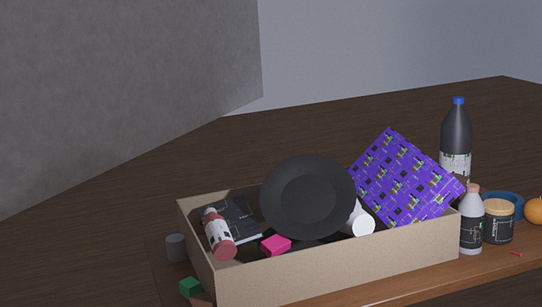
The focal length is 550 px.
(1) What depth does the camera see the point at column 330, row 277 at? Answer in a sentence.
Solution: In this image, the depth of the point at column 330, row 277 is roughly 121 cm.
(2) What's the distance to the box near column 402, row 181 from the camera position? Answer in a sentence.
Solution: Relative to the camera, the box near column 402, row 181 sits at a depth of 135 cm.
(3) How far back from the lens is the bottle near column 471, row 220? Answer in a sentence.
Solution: The range from the camera to the bottle near column 471, row 220 is 131 cm.
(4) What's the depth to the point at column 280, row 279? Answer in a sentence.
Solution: The distance from the camera to the point at column 280, row 279 comes out to 116 cm.
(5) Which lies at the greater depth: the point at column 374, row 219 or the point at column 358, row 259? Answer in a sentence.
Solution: Ranking the point at column 374, row 219 and the point at column 358, row 259 by depth, the farther comes out as the point at column 374, row 219.
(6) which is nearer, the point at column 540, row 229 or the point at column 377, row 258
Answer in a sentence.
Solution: In this photo, of the point at column 540, row 229 and the point at column 377, row 258, the one closer to the camera is the point at column 377, row 258.
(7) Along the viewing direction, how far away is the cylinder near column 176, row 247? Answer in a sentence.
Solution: The range from the camera to the cylinder near column 176, row 247 is 138 cm.
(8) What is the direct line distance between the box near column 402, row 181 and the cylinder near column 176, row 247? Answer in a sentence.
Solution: Going straight from the box near column 402, row 181 to the cylinder near column 176, row 247 covers 59 cm.
